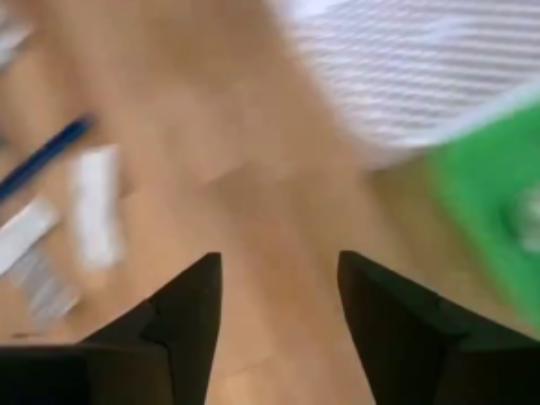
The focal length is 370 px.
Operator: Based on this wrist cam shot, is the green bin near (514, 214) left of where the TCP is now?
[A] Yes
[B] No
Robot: B
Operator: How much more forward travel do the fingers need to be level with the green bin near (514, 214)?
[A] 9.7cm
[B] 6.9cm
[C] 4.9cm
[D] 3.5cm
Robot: A
